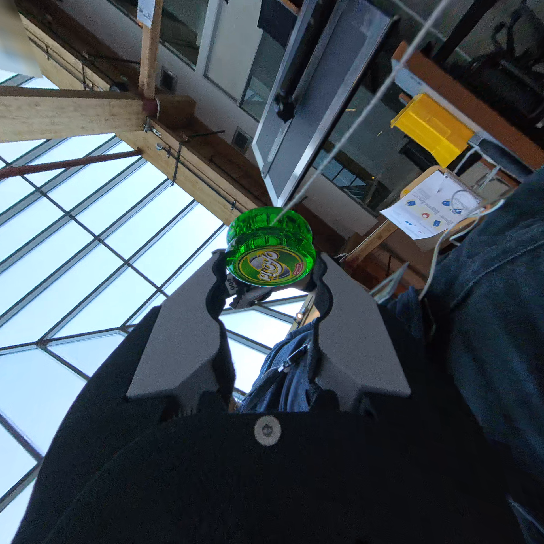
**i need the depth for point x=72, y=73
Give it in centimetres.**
460.7 cm

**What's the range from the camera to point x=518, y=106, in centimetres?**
139.4 cm

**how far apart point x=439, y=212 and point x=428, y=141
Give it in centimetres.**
41.8 cm

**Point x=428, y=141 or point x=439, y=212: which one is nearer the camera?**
Point x=428, y=141

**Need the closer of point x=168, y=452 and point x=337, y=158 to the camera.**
Point x=168, y=452

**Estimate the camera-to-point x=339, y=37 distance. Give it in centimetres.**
31.8 cm

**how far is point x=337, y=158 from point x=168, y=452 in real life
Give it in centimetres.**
528.1 cm

